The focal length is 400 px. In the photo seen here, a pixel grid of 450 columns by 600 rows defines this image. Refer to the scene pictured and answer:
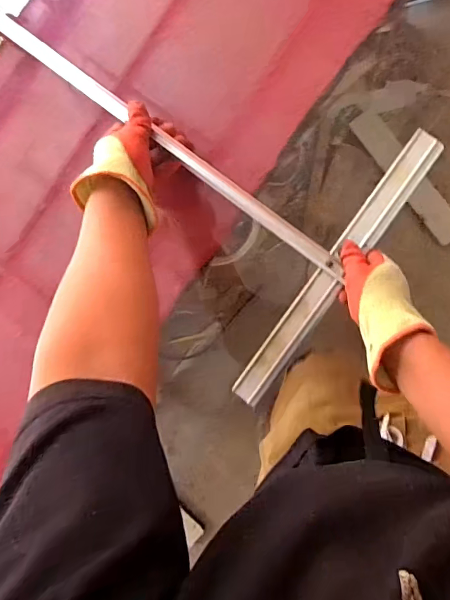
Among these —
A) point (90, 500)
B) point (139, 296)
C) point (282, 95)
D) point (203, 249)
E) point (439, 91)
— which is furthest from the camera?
point (282, 95)

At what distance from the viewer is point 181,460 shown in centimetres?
164.8

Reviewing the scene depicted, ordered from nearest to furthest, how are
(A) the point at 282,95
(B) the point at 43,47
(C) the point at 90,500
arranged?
(C) the point at 90,500 → (B) the point at 43,47 → (A) the point at 282,95

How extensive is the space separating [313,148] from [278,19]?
1.39 meters

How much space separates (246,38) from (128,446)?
2.56m

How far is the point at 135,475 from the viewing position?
0.31 m

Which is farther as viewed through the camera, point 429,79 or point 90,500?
point 429,79

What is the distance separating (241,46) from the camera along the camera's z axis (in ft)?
7.40

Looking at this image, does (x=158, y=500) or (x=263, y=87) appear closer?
(x=158, y=500)

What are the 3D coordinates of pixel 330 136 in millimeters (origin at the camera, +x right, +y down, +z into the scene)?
(361, -565, 1259)

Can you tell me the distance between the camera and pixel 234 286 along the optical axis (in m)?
1.41

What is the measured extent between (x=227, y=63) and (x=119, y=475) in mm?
2614

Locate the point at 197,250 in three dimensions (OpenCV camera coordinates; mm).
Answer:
(-46, -100, 757)

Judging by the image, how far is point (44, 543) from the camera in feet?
0.87

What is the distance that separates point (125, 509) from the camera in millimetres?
292

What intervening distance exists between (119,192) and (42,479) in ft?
0.95

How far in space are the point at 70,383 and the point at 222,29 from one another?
2.57m

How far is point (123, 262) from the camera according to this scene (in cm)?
45.2

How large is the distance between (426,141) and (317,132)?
84.8 centimetres

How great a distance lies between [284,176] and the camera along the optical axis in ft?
4.14

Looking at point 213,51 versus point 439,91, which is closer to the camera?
point 439,91

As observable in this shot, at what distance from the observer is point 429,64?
122.9 centimetres

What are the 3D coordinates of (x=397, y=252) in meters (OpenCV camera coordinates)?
(0.607, -0.171, 1.335)
